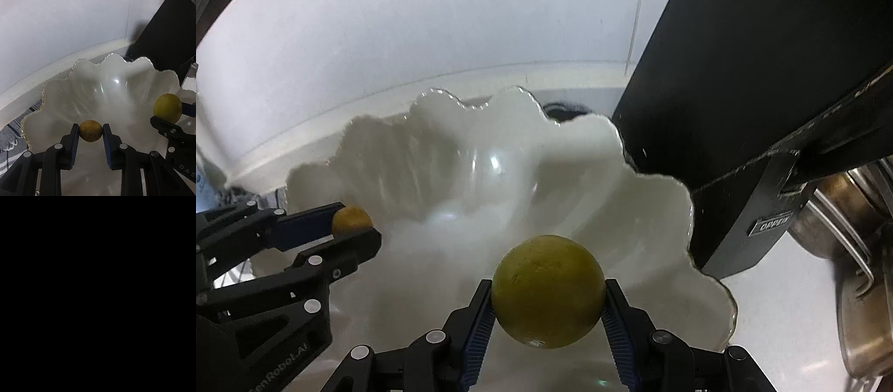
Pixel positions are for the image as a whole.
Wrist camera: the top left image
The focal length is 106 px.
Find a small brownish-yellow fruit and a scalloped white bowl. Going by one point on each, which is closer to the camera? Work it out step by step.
Small brownish-yellow fruit: pixel (90, 131), depth ≈ 10.8 cm
Scalloped white bowl: pixel (109, 79), depth ≈ 18.4 cm
Comparison: 10.8 < 18.4
Closer: small brownish-yellow fruit
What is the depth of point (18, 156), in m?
0.144
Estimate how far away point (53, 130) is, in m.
0.138
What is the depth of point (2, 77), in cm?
13.5
